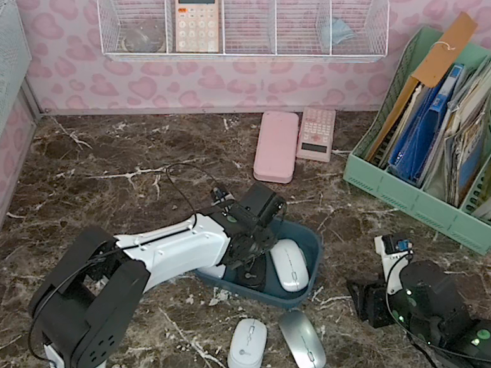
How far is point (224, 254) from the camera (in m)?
0.665
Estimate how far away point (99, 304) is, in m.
0.487
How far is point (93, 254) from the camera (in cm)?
50.9
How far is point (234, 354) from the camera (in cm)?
82.5
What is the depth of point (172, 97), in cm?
123.9
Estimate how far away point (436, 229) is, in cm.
99.8
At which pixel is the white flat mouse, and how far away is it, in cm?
(246, 352), 82.4 cm
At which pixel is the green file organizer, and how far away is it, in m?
(450, 143), 0.875 m
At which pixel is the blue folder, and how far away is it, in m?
(413, 146), 0.999 m
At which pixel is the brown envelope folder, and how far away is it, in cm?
(461, 32), 92.0 cm
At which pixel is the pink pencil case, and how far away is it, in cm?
(277, 143), 114.1 cm
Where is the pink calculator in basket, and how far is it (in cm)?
(196, 13), 96.0 cm
